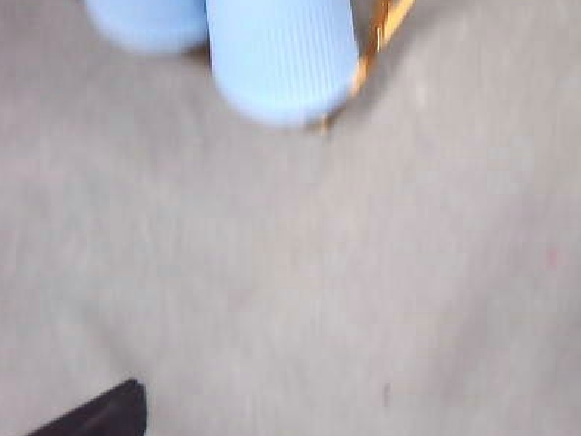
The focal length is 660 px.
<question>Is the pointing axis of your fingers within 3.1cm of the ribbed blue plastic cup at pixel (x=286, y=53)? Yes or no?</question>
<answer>no</answer>
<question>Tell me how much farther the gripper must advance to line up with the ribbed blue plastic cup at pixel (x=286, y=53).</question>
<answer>approximately 225mm</answer>
